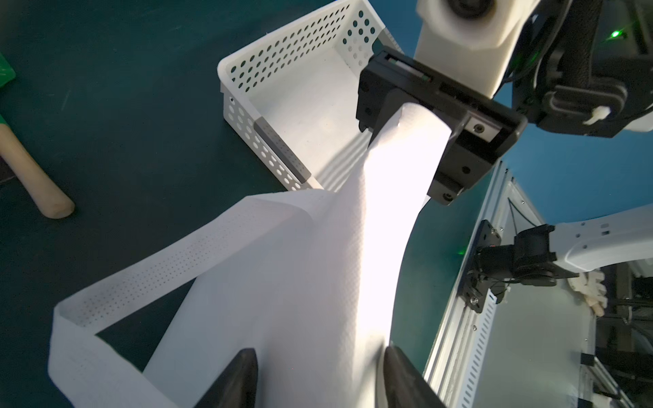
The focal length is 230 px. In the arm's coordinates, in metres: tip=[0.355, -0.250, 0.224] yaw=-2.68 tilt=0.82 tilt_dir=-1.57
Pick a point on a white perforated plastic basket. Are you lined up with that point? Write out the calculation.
White perforated plastic basket: pixel (289, 80)
Where the gripper would land if lowered vertically: (322, 347)
Error right in the image: about 0.037 m, ignoring height (the point only appears left of the landing spot because of the viewpoint)
Error up in the image: about 0.309 m
Image right, in the arm's axes = (cos(yaw), sin(yaw)) = (cos(-2.68), sin(-2.68)) = (-0.895, -0.445)
Image up, in the arm's axes = (-sin(yaw), cos(yaw)) = (0.445, -0.895)
Move = error right * image right + error up * image up = 0.037 * (-0.895, -0.445) + 0.309 * (0.445, -0.895) = (0.104, -0.293) m
Target = tip + move = (0.355, -0.250) + (0.104, -0.293) = (0.459, -0.543) m
Length of the move = sqrt(0.104^2 + (-0.293)^2) = 0.311 m
Lined up (within 0.02 m)? 0.311 >= 0.02, so no
